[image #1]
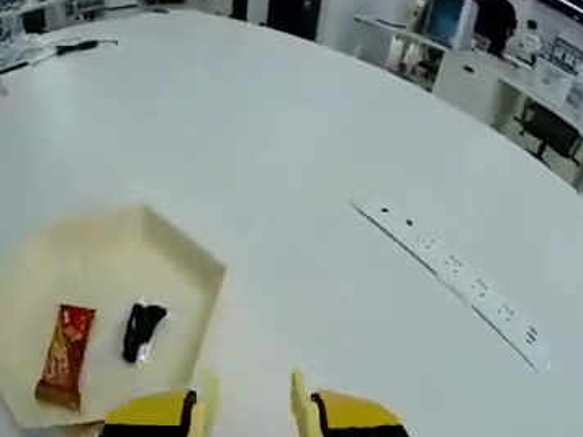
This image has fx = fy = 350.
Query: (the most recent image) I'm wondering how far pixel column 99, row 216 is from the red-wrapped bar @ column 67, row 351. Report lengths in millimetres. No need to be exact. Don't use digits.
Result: One hundred thirty-eight millimetres
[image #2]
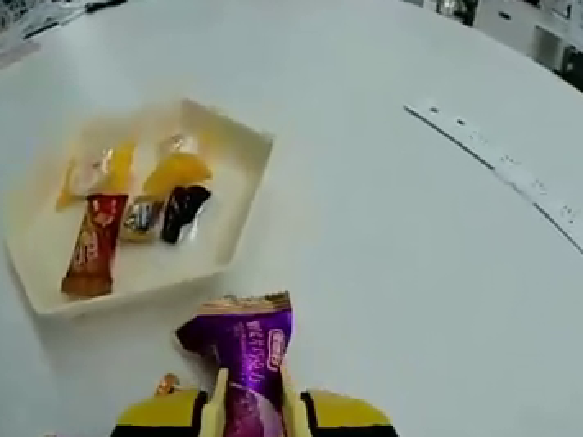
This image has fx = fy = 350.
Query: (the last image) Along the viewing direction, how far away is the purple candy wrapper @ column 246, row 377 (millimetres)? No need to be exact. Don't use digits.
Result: One hundred twenty-three millimetres
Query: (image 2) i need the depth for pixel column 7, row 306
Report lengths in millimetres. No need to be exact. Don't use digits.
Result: One hundred eighty-two millimetres
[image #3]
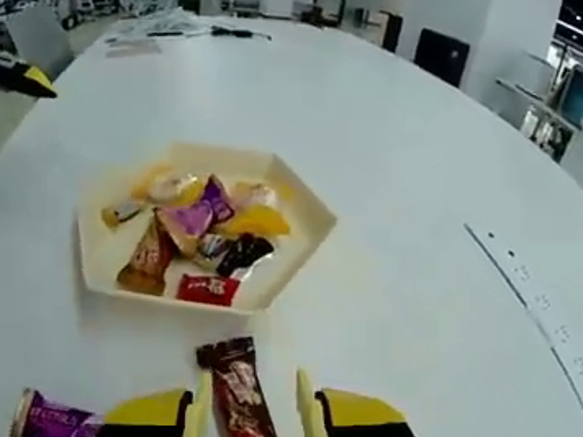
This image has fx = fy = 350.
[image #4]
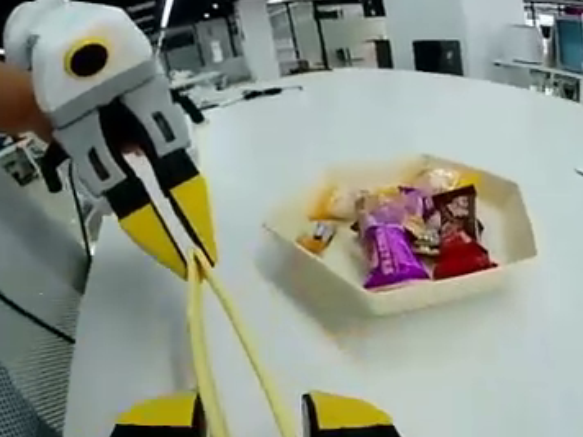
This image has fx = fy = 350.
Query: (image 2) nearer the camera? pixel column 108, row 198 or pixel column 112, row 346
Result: Pixel column 112, row 346
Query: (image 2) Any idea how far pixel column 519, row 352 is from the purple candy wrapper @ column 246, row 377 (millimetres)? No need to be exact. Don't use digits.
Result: One hundred eighty-three millimetres
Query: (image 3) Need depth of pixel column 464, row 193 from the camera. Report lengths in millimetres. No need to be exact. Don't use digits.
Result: Four hundred forty-six millimetres
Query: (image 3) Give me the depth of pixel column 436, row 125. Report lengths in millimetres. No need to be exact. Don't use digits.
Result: Six hundred fifty-nine millimetres
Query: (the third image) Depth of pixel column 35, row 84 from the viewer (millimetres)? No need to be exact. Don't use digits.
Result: Two hundred seventy-eight millimetres
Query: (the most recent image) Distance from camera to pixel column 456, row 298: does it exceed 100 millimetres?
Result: Yes
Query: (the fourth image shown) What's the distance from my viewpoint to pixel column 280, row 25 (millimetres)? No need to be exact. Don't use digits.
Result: Five thousand nine hundred eighteen millimetres
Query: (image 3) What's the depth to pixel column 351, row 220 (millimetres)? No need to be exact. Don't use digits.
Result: Three hundred forty-six millimetres
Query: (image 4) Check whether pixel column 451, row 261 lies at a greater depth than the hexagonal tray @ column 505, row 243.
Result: No
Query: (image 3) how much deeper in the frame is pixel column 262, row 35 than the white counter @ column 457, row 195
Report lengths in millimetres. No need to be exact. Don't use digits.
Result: Seven hundred ten millimetres
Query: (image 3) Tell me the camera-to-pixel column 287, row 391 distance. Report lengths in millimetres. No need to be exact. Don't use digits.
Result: One hundred ninety-five millimetres
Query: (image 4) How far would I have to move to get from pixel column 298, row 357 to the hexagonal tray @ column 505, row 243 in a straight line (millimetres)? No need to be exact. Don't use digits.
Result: One hundred seventy-nine millimetres
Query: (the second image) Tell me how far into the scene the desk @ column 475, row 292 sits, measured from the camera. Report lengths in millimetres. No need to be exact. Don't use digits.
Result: Two hundred twelve millimetres
